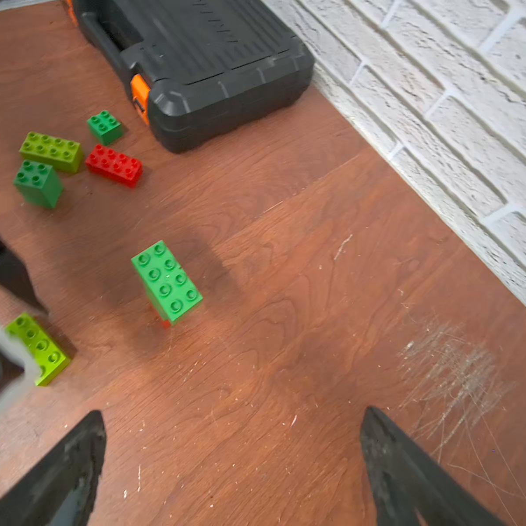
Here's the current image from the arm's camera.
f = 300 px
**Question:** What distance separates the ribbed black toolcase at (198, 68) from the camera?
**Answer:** 39 cm from the camera.

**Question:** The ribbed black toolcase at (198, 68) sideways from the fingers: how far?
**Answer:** From here, 5 cm left.

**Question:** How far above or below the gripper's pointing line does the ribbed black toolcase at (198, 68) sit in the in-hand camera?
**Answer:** Roughly 12 cm up.

